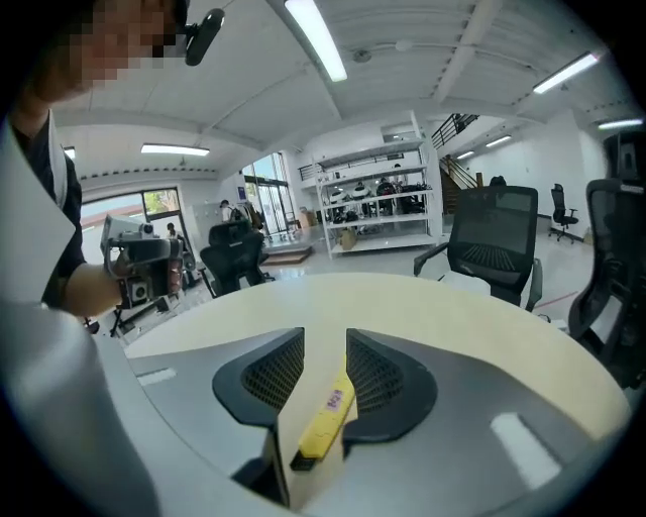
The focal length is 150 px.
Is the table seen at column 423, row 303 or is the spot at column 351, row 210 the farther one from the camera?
spot at column 351, row 210

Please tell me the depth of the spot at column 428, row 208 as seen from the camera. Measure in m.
2.48

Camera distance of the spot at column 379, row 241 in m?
2.85

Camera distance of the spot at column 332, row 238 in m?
3.37

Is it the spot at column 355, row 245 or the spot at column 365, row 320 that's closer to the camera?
spot at column 365, row 320

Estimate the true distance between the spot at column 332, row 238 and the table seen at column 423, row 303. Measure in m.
3.12

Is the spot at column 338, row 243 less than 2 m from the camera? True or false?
False.

